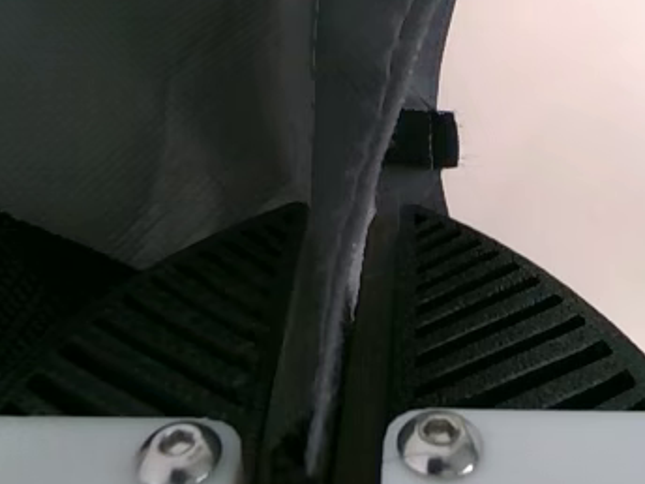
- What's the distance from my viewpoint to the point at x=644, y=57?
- approximately 405 millimeters
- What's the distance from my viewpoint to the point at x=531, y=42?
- approximately 373 millimeters
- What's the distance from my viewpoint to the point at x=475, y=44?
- approximately 359 millimeters
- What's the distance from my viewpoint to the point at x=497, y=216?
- approximately 348 millimeters
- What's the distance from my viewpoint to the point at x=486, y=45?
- approximately 362 millimeters
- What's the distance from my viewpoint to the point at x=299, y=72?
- approximately 235 millimeters
